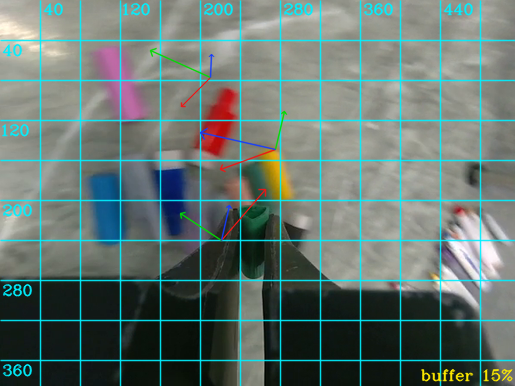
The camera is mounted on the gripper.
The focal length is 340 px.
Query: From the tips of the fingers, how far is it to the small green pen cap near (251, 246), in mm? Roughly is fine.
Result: 18 mm
